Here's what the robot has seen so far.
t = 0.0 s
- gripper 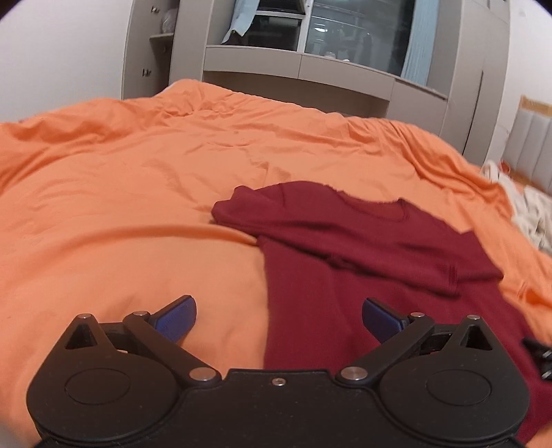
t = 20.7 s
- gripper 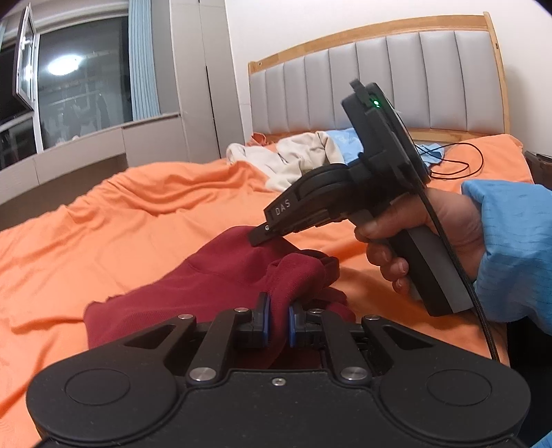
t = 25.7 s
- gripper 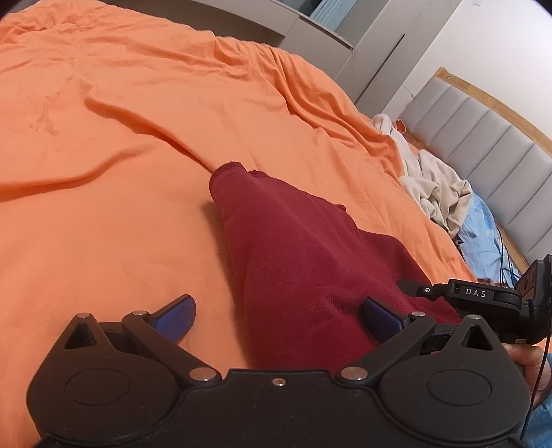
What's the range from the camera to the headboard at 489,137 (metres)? ~0.882m
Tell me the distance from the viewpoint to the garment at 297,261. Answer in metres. ~0.157m
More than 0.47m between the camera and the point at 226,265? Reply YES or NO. NO
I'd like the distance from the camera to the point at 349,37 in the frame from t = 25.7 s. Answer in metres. ~1.483m
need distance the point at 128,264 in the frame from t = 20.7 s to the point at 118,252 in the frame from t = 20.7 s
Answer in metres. ~0.087m
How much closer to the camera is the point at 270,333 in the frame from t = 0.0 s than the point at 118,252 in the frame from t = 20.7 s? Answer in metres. 0.363m
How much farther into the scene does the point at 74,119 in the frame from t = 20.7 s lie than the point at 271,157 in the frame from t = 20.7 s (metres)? ~0.748m
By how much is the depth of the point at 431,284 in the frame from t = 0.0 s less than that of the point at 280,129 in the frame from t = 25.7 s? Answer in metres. 0.246m
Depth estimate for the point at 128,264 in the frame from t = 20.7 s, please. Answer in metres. ~0.456m
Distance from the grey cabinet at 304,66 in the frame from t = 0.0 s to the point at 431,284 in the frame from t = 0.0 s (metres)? ~1.757m
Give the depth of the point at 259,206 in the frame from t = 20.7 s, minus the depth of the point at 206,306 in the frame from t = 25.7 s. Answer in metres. 0.427m
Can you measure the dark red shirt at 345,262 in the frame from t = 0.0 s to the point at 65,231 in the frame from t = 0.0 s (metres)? ~0.292m
